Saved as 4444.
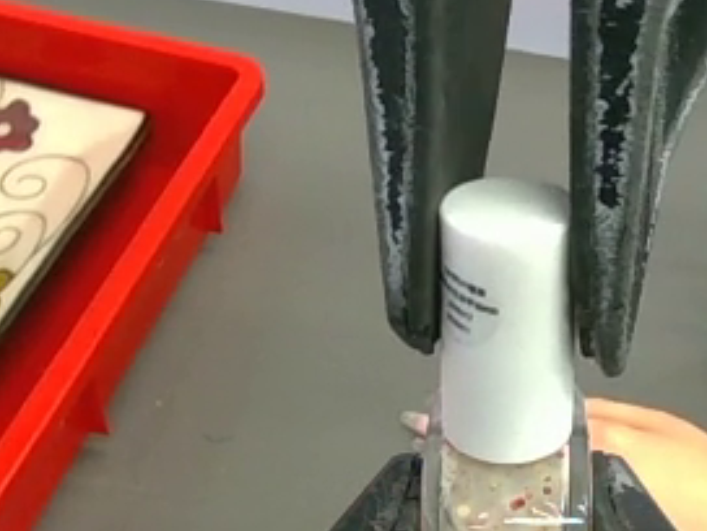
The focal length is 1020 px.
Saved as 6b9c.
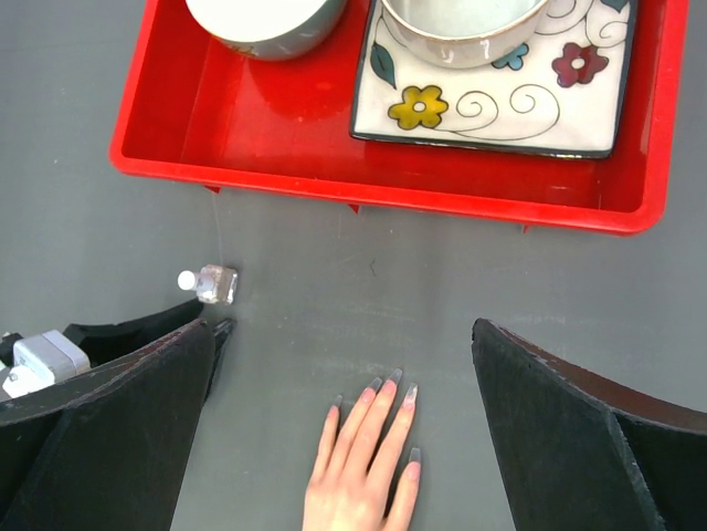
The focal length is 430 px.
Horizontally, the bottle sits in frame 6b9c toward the left.
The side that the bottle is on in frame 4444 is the right.
